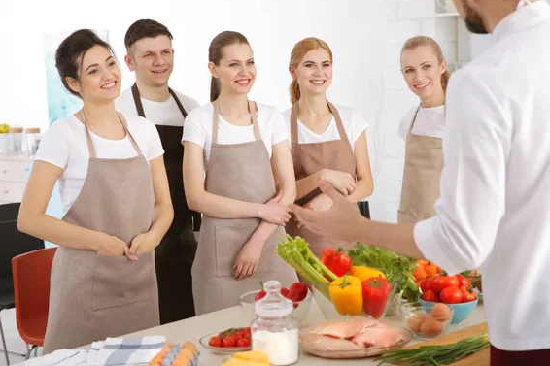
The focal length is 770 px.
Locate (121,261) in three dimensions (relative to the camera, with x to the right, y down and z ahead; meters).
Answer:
(-0.53, 0.27, 2.68)

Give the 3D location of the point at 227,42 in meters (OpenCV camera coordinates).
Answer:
(-0.19, -0.57, 3.08)

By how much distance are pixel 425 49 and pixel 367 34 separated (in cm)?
93

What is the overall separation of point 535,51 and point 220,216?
1790 millimetres

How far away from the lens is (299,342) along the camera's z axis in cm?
192

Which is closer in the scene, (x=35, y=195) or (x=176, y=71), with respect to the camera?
(x=35, y=195)

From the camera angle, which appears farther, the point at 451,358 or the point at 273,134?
the point at 273,134

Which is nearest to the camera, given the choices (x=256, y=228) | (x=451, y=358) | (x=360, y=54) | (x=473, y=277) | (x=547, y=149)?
(x=547, y=149)

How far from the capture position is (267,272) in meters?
3.03

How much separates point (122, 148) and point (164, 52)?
2.22 feet

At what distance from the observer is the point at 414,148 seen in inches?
135

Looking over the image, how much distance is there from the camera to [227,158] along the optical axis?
3019 millimetres

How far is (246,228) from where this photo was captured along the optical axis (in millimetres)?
3008

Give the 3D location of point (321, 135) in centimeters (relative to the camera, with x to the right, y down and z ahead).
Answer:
(20, -21, 332)

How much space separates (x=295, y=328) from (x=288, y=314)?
6 centimetres

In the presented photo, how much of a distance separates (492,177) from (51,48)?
235 inches

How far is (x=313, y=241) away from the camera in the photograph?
3.22m

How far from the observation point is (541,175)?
1.36 metres

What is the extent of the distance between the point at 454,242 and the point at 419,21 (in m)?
2.88

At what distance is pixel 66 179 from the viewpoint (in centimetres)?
267

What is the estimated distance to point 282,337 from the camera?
5.90 ft

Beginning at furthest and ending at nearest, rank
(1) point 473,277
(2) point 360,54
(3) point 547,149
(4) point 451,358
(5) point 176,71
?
(5) point 176,71
(2) point 360,54
(1) point 473,277
(4) point 451,358
(3) point 547,149

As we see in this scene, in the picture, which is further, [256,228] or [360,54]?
[360,54]
